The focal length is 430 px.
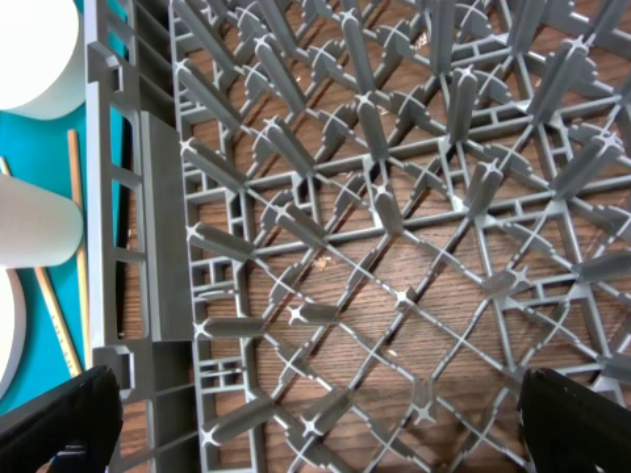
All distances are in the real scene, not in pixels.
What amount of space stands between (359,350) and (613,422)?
223 mm

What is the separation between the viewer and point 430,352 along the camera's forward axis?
0.274 metres

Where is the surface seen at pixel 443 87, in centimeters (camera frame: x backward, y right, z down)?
(-29.4, 8.9, -10.4)

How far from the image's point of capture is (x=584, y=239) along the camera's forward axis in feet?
0.858

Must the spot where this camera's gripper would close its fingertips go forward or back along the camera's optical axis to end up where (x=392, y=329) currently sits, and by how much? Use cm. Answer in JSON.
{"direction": "forward", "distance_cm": 18.0}

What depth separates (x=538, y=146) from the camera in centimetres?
27.4

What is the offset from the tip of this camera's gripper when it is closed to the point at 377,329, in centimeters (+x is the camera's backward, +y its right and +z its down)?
(-19.0, 4.1, 2.7)

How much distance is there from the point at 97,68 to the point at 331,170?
165mm

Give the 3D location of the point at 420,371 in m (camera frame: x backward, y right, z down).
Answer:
(-0.273, 0.067, 0.087)

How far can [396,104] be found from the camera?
29.5 cm

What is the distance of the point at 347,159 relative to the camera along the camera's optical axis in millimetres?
299

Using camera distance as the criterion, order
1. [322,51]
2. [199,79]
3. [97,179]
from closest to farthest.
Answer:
[97,179] < [199,79] < [322,51]

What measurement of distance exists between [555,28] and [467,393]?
0.844 feet

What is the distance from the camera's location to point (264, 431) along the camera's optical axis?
29.0cm

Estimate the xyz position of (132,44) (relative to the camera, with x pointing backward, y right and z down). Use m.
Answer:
(-0.307, -0.132, -0.139)

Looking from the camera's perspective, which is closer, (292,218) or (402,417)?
(292,218)

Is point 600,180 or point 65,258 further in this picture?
point 65,258

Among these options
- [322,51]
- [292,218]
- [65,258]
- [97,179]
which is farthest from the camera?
[65,258]

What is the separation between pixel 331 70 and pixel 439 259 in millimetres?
160

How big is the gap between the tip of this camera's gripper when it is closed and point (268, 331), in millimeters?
208

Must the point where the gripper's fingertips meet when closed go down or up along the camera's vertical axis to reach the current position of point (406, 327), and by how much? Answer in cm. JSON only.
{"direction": "down", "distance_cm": 2.6}

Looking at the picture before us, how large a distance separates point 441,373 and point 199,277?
182mm

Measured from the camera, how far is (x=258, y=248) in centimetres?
30.3

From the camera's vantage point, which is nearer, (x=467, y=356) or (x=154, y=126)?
(x=467, y=356)

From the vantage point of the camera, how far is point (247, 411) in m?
0.246

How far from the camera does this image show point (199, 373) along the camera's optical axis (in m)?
0.294

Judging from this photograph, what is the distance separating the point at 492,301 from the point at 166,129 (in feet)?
0.849
